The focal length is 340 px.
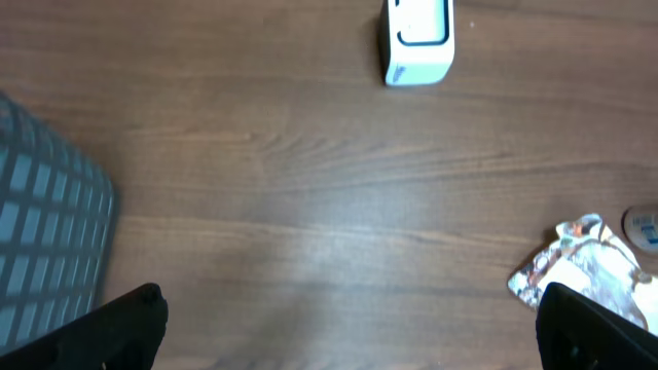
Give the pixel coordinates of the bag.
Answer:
[581,269]

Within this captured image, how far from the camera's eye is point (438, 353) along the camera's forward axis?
0.41 m

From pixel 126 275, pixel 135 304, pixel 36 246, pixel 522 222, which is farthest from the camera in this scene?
pixel 522 222

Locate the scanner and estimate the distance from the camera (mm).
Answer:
(418, 42), 440 mm

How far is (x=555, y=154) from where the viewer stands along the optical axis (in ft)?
1.62

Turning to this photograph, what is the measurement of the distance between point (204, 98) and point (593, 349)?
483mm

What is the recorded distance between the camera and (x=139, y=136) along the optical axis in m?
0.44

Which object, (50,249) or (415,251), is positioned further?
(415,251)

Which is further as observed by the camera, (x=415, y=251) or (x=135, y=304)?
(x=415, y=251)

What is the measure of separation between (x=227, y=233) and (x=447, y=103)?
364 millimetres

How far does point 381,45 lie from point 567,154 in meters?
0.32

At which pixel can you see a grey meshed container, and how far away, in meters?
(46, 236), 0.269 meters

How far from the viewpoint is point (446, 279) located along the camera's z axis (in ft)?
1.43

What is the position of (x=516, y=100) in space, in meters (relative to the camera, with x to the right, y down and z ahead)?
(0.286, -0.132, 0.510)

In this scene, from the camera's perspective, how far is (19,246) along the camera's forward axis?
0.24 m

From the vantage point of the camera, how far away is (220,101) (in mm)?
466

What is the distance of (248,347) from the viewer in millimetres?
396

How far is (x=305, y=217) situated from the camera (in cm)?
43.8

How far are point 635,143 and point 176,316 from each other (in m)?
0.70

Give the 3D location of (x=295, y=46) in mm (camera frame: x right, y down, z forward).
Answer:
(-52, -208, 497)
